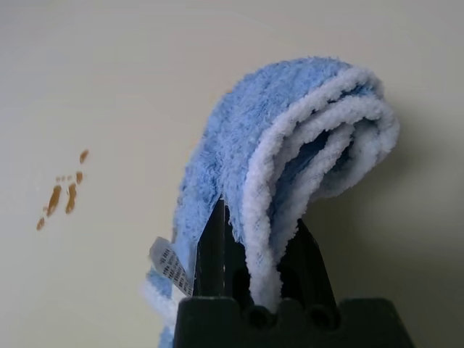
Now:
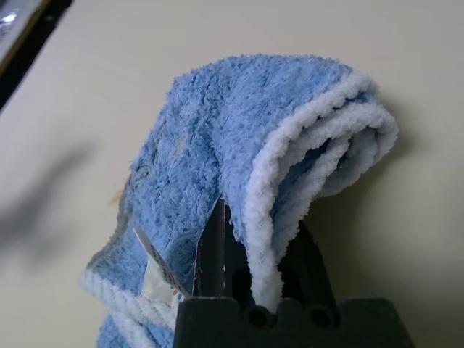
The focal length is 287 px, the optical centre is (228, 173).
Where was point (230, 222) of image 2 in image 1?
on the gripper
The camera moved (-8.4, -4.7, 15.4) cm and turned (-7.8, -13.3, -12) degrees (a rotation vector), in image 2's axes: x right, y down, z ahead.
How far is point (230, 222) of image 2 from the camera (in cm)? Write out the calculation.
Match in image 1: it moves with the camera, so can't triangulate
Estimated depth ≈ 8.7 cm
